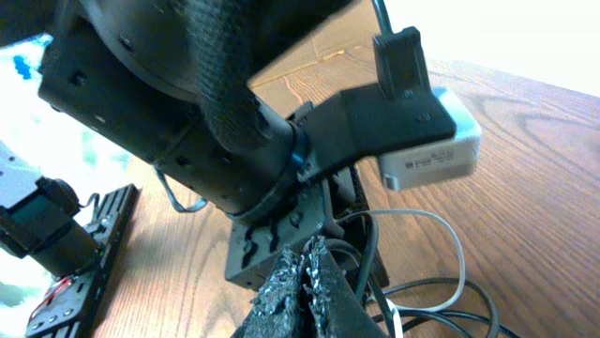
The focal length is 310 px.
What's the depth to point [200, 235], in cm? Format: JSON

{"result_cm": 44.4}

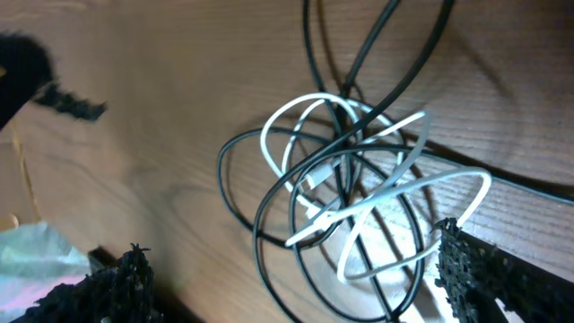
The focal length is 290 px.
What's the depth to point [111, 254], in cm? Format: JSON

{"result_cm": 49.8}

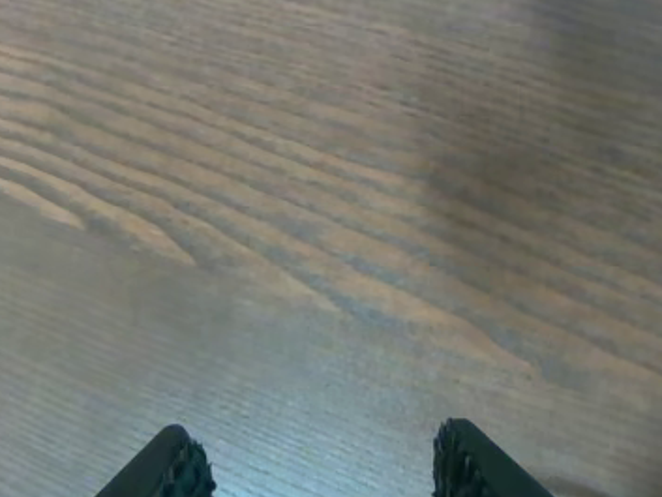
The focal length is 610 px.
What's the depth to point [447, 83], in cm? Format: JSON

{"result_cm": 28.7}

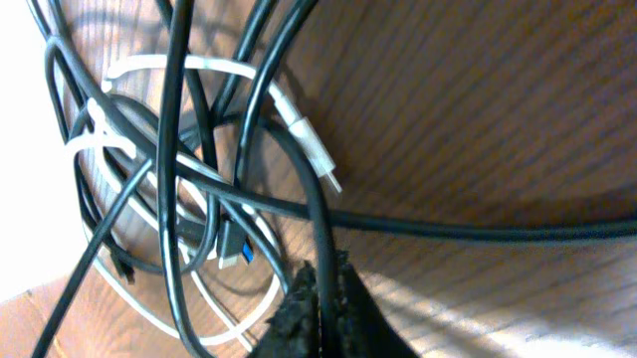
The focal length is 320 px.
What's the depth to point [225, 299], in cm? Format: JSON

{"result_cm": 17.1}

